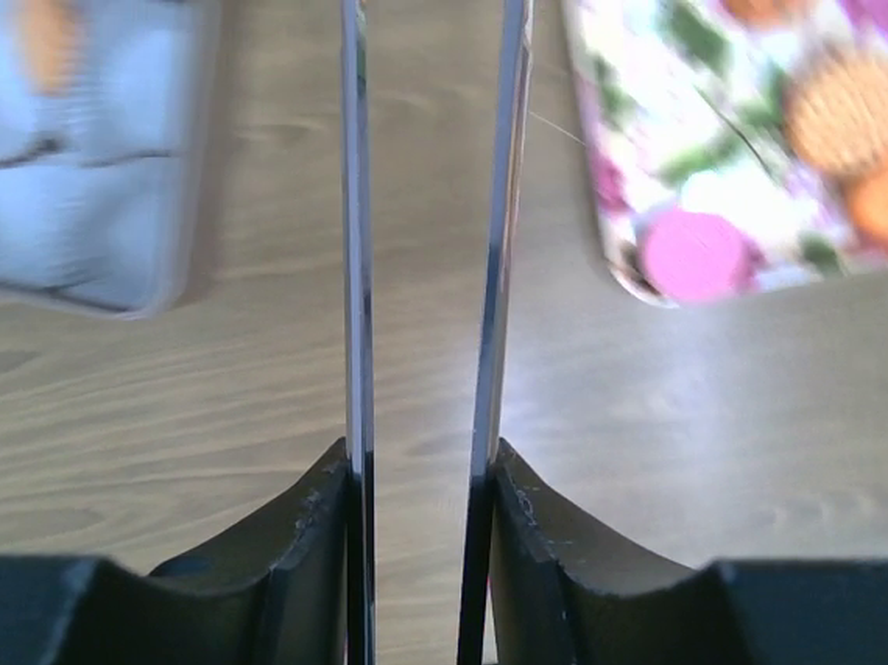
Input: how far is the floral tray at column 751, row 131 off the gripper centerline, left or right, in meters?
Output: I'd say 0.146 m right.
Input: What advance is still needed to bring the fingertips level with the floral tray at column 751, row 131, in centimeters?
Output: About 17.4 cm along the axis.
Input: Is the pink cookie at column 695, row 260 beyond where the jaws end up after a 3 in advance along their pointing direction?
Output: yes
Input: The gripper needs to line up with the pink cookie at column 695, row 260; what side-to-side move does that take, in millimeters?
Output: Should be 122 mm right.
